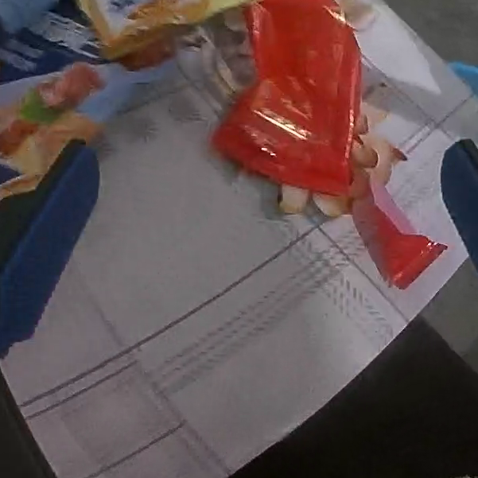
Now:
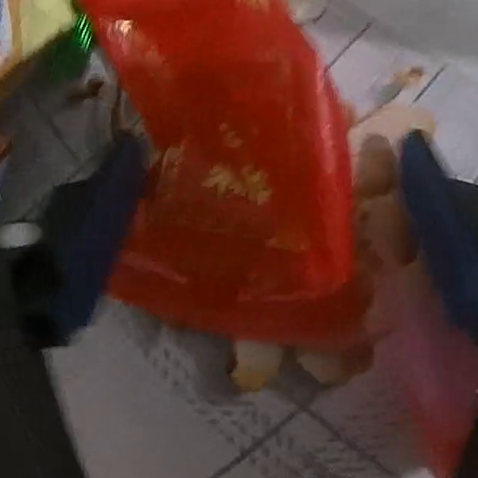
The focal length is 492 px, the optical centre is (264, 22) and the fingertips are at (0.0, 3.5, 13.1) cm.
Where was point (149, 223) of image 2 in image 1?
[246, 114]
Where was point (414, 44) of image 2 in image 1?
[382, 72]
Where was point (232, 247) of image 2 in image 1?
[291, 138]
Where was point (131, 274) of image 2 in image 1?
[229, 139]
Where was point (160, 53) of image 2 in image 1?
[275, 30]
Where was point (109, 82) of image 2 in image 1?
[208, 41]
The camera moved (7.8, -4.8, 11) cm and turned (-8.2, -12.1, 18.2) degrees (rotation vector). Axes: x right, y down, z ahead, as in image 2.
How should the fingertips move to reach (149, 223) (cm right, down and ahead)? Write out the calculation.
In image 1: (246, 114)
Lens distortion: large, but it has little effect on this depth
With the camera's turn undone = (246, 114) rotated by (8.2, 12.1, -18.2) degrees = (368, 29)
Disparity in x = 368 - 149 = 219 px
Pixels from centre = 368 - 264 = 104 px
Depth = (focal length * move right - pixels from centre * move ahead) / disparity = (492 * 7.8 - 104 * 11) / 219 = (3837.6 - 1144) / 219 = 2693.6 / 219 = 12.3 cm
Right of the camera ≈ -3.1 cm
Down from the camera ≈ 5.4 cm
Offset = (right, down, depth) - fingertips = (-3.1, 5.4, 12.3) - (0.0, 3.5, 13.1) = (-3.1, 1.9, -0.8) cm
Would closing now pinch that exact spot? maybe
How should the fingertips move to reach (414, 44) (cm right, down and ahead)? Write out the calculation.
In image 1: (382, 72)
Lens distortion: small
With the camera's turn undone = (382, 72) rotated by (8.2, 12.1, -18.2) degrees = (497, -56)
Disparity in y = -56 - 44 = -100 px
Pixels from centre = -56 - 22 = -78 px
Depth = (focal length * move down - pixels from centre * move ahead) / disparity = (492 * (-4.8) - (-78) * 11) / (-100) = (-2361.6 - (-858)) / (-100) = -1503.6 / (-100) = 15.0 cm
Right of the camera = (x - centre x) * depth / focal length = (414 - 264) * 15.0 / 492 = 4.6 cm
Down from the camera = (y - centre y) * depth / focal length = (44 - 22) * 15.0 / 492 = 0.7 cm
Offset = (right, down, depth) - fingertips = (4.6, 0.7, 15.0) - (0.0, 3.5, 13.1) = (4.6, -2.8, 1.9) cm
Would closing now pinch that exact spot? no
